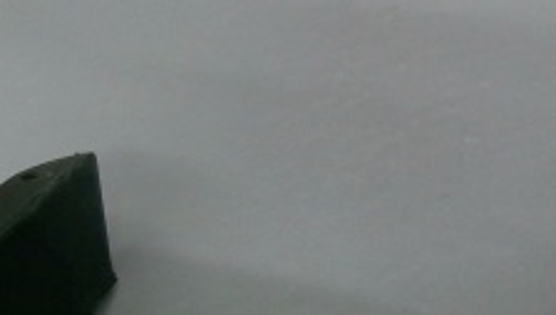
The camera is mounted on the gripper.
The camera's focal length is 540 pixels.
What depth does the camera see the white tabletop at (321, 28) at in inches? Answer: approx. 5.4 inches
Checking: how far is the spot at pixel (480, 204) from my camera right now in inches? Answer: approx. 4.5 inches
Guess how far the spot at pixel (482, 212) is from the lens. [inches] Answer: approx. 4.5 inches
